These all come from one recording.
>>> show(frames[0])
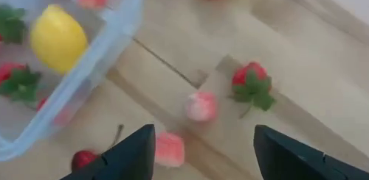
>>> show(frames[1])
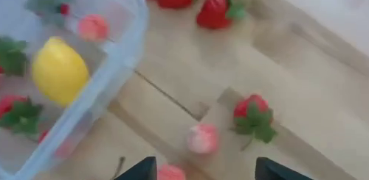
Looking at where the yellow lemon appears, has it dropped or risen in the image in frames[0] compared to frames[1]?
risen
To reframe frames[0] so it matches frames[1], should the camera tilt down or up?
up
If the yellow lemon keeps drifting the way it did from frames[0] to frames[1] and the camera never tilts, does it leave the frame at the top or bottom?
bottom
